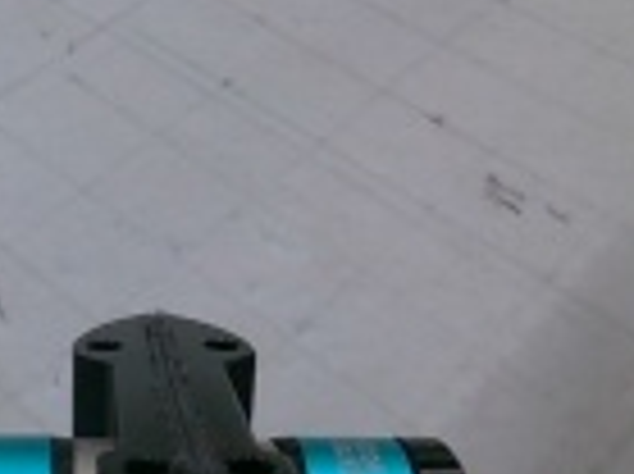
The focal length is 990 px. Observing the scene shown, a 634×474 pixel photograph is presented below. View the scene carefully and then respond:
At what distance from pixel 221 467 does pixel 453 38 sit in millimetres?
160

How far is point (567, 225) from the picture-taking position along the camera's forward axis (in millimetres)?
188

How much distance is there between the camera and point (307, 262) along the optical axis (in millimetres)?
175

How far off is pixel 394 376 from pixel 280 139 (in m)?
0.06

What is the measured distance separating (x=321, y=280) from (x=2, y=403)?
58mm

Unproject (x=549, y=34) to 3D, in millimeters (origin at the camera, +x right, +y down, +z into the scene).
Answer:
(44, -40, 224)

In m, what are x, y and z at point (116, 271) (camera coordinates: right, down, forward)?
(-0.034, 0.006, 0.167)

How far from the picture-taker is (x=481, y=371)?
0.17 metres

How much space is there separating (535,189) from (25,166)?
3.62 inches

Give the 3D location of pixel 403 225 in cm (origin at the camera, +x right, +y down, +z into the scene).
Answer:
(1.4, -0.2, 18.3)

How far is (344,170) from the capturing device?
19.0 centimetres

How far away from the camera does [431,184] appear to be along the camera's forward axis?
7.51 inches

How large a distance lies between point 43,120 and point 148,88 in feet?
0.07

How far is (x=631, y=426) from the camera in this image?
16.2 centimetres

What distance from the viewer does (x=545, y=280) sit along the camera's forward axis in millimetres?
179

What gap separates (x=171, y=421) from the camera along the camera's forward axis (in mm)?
78

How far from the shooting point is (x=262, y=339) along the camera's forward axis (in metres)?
0.16
